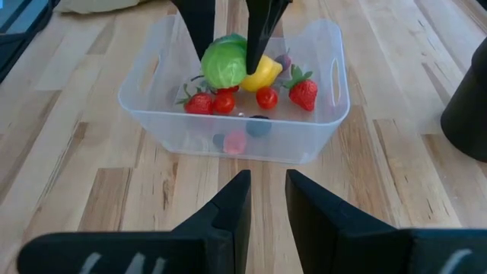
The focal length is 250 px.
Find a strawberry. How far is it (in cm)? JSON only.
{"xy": [301, 86], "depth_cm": 28.4}
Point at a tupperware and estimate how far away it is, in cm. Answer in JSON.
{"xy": [166, 65], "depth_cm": 30.8}
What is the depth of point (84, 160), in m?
0.271
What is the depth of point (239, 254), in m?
0.069
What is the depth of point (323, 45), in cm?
30.0
